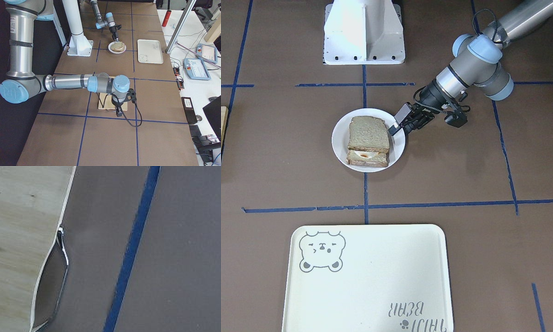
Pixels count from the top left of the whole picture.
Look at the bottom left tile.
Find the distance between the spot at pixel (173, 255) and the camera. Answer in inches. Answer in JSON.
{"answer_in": 14.3}

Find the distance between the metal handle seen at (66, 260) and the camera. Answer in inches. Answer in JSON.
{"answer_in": 14.3}

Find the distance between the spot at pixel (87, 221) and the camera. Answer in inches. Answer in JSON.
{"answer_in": 14.1}

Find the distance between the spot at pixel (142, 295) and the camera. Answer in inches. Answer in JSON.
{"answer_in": 14.5}

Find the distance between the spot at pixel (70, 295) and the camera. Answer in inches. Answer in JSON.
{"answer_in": 14.5}

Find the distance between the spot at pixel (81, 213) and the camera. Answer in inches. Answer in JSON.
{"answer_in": 14.0}

